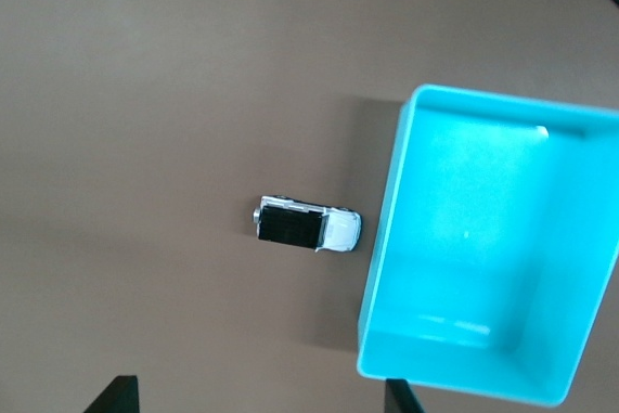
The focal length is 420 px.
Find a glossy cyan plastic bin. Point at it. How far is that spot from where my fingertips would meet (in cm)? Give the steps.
Where the fingertips would meet: at (265, 387), depth ≈ 16.4 cm
Glossy cyan plastic bin: at (508, 206), depth ≈ 52.3 cm
Ahead = object depth − fingertip depth = 52.3 − 16.4 = 35.9 cm
Right of the fingertips ≈ 28.1 cm
Down from the fingertips ≈ -9.5 cm
Straight-line distance = √(ahead² + right² + down²) = √(35.9² + 28.1² + (-9.5)²) = 46.6 cm
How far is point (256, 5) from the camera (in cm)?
48.4
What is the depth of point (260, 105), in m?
0.511
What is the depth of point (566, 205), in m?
0.495
